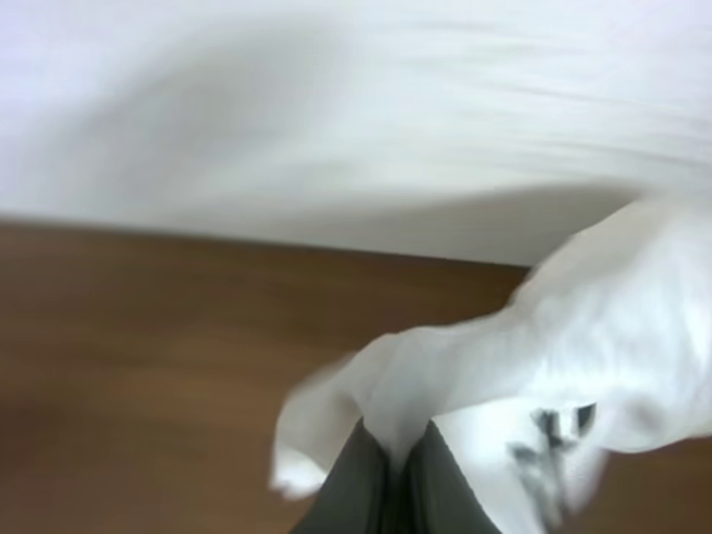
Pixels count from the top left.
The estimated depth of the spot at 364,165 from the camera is 32.1 cm.
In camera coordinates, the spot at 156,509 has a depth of 32.2 cm.
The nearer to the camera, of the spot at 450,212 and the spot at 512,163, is the spot at 512,163.
